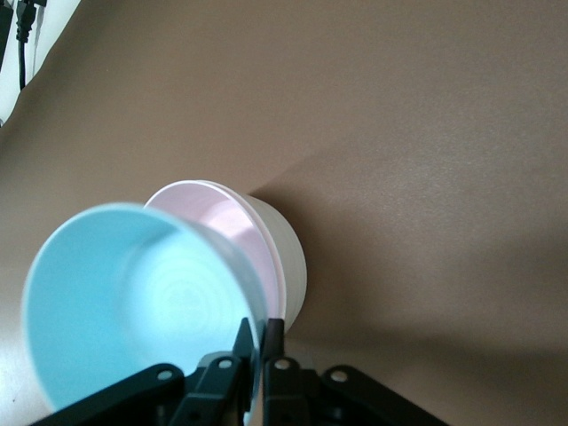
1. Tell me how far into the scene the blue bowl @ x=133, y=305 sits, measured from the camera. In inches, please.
7.5 inches
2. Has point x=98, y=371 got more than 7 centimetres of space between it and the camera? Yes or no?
yes
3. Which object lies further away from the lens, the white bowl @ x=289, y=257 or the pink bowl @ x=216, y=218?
the pink bowl
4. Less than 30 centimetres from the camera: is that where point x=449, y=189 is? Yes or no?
yes
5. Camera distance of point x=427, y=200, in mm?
176 millimetres
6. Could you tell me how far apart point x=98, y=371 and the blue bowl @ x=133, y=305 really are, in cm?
3.5 centimetres
